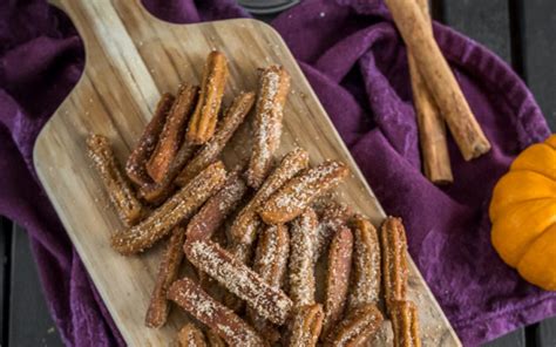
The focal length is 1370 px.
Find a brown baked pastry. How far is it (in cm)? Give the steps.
Location: (268, 122)
Edge pixels: (256, 188), (277, 66)
Size in pixels = √((277 − 256)² + (188 − 66)²) = 124 px
Physical size ≈ 8.0 cm
Distance = focal length × physical size / size in pixels = 1370 × 8.0 / 124 = 88.4 cm
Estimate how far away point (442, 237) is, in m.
0.913
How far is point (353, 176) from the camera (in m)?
0.898
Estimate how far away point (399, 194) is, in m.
0.914
